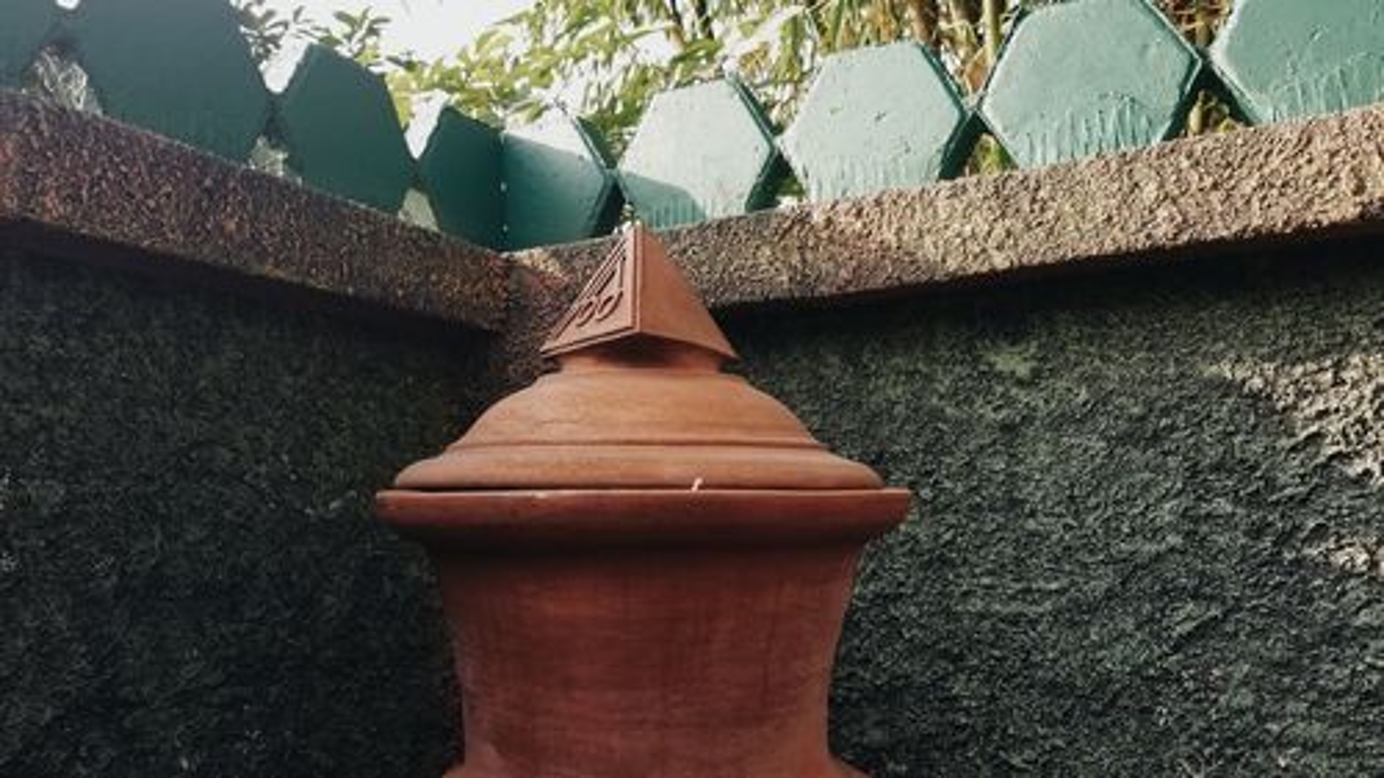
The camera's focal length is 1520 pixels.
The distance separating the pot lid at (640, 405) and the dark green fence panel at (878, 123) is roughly 482 mm.
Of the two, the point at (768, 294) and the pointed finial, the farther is the point at (768, 294).
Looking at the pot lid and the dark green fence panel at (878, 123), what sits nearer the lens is the pot lid.
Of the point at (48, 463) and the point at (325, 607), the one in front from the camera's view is the point at (48, 463).
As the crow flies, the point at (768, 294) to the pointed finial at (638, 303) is 305 mm.
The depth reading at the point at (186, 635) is 1086 mm.
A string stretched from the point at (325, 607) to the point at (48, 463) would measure 272 mm.
